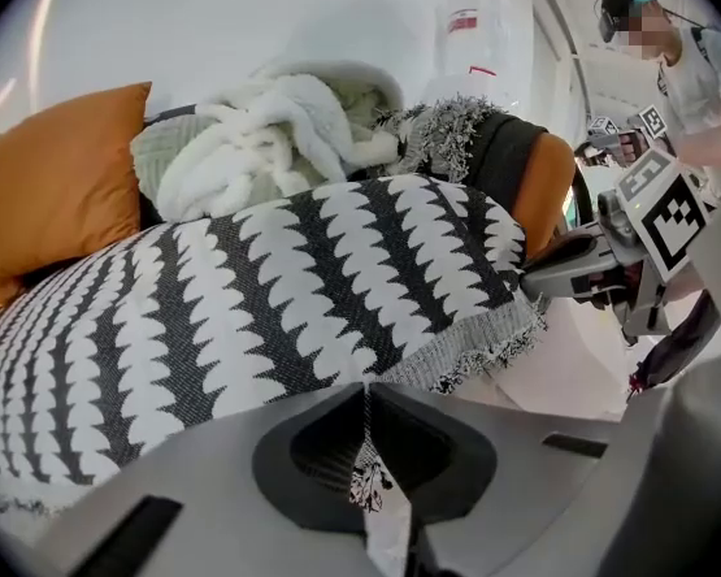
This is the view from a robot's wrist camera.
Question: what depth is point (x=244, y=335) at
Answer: 12.3 cm

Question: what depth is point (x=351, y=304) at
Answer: 14.1 cm

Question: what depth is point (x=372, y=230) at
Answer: 16.1 cm

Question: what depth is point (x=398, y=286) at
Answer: 15.2 cm

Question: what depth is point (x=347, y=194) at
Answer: 16.5 cm

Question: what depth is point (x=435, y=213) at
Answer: 17.3 cm

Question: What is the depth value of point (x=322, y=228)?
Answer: 15.4 cm

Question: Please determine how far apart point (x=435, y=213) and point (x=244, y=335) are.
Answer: 19.1 cm

